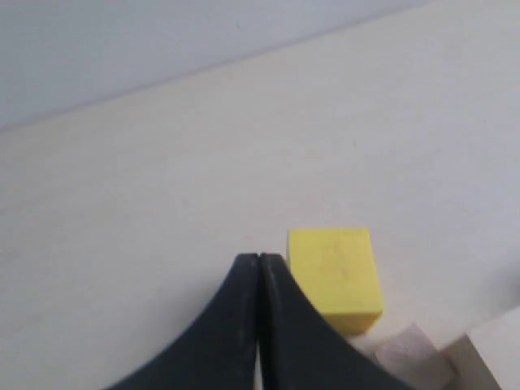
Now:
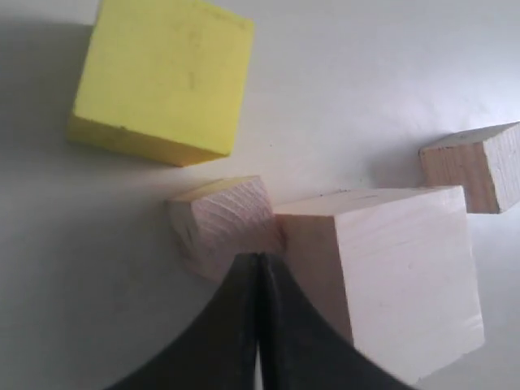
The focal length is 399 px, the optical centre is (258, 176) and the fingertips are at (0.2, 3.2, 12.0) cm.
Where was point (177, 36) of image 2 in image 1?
[328, 252]
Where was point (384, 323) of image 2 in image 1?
out of view
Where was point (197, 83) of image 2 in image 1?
[347, 274]
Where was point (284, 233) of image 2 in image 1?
[453, 363]
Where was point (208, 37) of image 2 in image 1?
[344, 246]
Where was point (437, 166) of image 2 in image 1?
out of view
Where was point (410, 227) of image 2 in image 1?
out of view
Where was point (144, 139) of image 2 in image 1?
[332, 315]
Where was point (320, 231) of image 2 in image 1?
[466, 348]
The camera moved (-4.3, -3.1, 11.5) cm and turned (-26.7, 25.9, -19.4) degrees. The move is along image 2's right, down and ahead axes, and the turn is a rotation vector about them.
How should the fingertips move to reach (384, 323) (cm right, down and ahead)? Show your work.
Match in image 1: out of view, so can't triangulate
Depth by eye ~ 16.7 cm
Right of the camera = (x - centre x) * depth / focal length = (384 - 258) * 16.7 / 399 = 5.3 cm
Down from the camera = (y - centre y) * depth / focal length = (323 - 176) * 16.7 / 399 = 6.2 cm
From the fingertips = (right, down, depth) - fingertips = (5.3, 6.2, 16.7) - (0.2, 3.2, 12.0) = (5.1, 3.0, 4.7) cm
Between the fingers? no
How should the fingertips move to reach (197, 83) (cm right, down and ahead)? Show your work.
Match in image 1: (347, 274)
Lens distortion: small
Without the rotation = (347, 274) rotated by (26.7, -25.9, 19.4) degrees = (158, 77)
Disparity in x = 158 - 197 = -39 px
Pixels from centre = 158 - 258 = -100 px
Depth = (focal length * move right - pixels from centre * move ahead) / disparity = (399 * (-4.3) - (-100) * 11.5) / (-39) = (-1715.7 - (-1150)) / (-39) = -565.7 / (-39) = 14.5 cm
Right of the camera = (x - centre x) * depth / focal length = (197 - 258) * 14.5 / 399 = -2.2 cm
Down from the camera = (y - centre y) * depth / focal length = (83 - 176) * 14.5 / 399 = -3.4 cm
From the fingertips = (right, down, depth) - fingertips = (-2.2, -3.4, 14.5) - (0.2, 3.2, 12.0) = (-2.4, -6.6, 2.5) cm
Between the fingers? no
